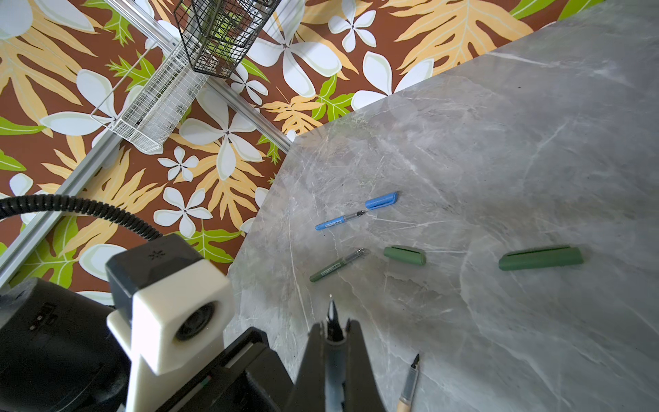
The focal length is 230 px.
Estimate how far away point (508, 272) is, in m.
0.227
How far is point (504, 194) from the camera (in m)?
0.263
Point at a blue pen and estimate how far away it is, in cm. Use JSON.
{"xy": [339, 220], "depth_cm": 43.6}
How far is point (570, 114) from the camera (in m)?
0.254
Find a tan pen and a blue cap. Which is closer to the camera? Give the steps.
Tan pen: at (408, 385), depth: about 23.8 cm
Blue cap: at (381, 201), depth: about 38.1 cm
Comparison: 23.8 < 38.1
Closer to the camera: tan pen
